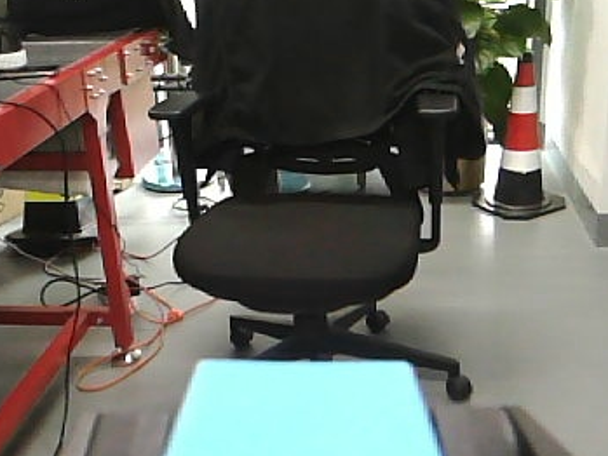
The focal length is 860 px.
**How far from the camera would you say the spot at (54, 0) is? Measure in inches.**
86.5 in

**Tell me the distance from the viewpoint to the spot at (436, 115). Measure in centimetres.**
166.7 cm

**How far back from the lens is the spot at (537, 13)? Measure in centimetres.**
276.5 cm

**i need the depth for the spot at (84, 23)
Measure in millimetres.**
2243 mm

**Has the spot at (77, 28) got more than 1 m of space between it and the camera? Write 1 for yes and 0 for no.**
1

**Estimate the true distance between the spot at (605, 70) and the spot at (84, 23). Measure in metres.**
1.442 m

